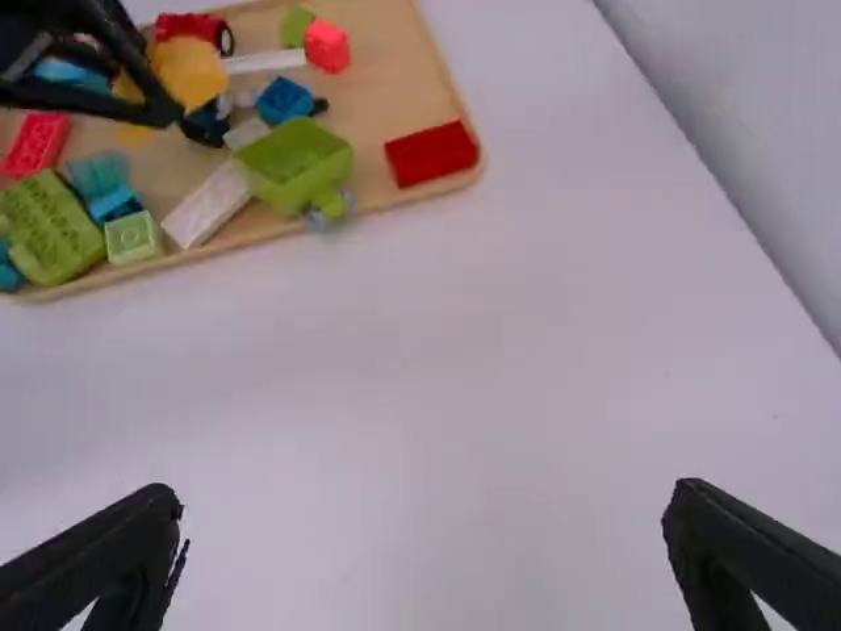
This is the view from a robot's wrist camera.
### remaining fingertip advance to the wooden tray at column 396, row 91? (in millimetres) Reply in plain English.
The forward offset of the wooden tray at column 396, row 91 from the gripper's fingertips along the gripper's pointing direction is 415 mm.

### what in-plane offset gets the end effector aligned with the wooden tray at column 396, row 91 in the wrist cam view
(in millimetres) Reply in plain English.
The horizontal and vertical correction to target the wooden tray at column 396, row 91 is 25 mm left and 58 mm up.

